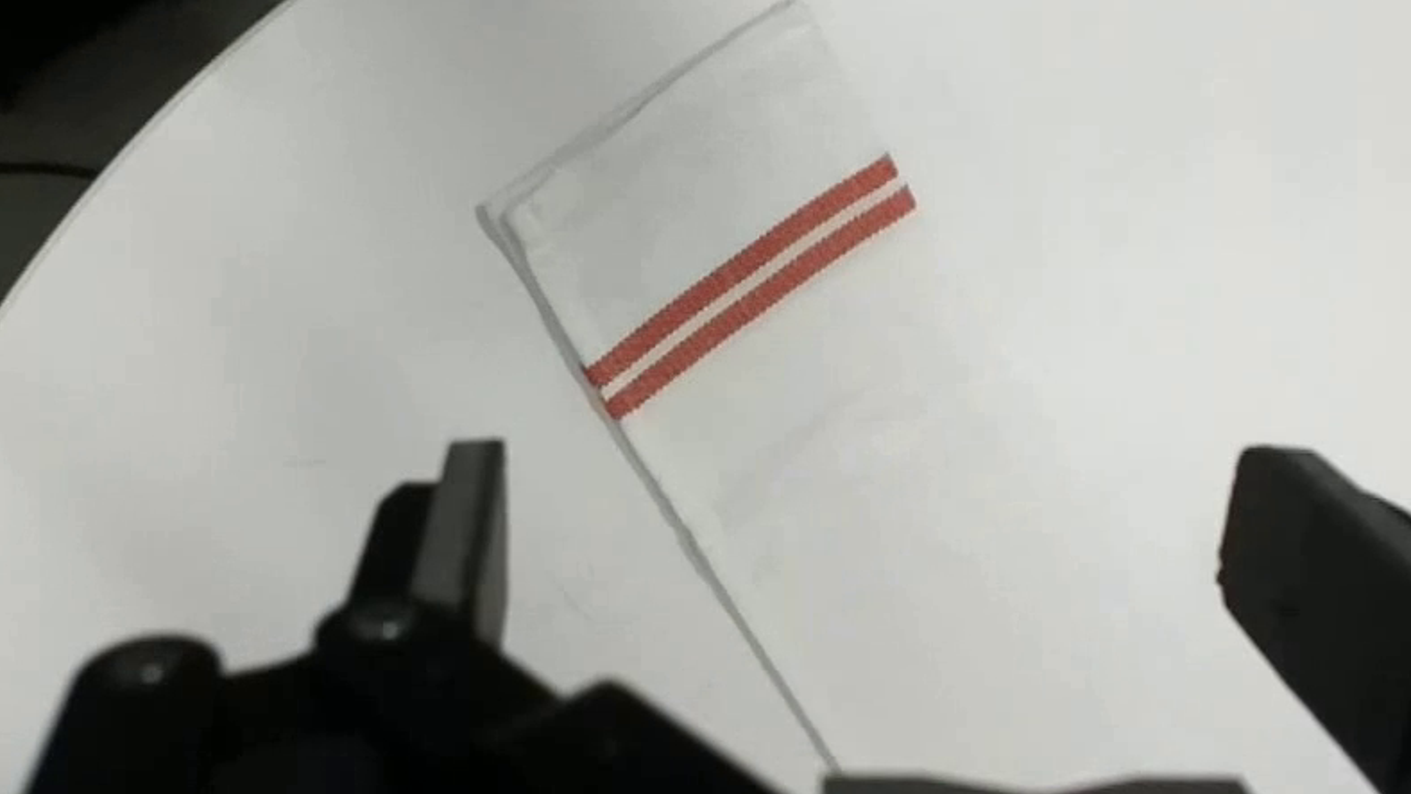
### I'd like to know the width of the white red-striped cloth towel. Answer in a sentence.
To fit around the white red-striped cloth towel, the fingers should spread 5 inches.

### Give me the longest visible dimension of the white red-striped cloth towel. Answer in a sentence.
Along its longest axis, the white red-striped cloth towel measures 10 inches.

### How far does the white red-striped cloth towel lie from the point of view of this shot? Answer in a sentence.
The camera's distance to the white red-striped cloth towel comes out to 20 inches.

